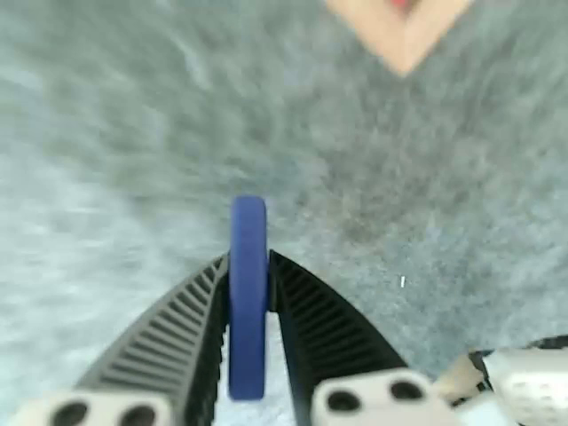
The range from the camera to point column 310, row 306 is 10.2 cm.
The camera sees point column 470, row 78 at a depth of 11.4 cm.
Point column 542, row 131 lies at roughly 12.4 cm from the camera.
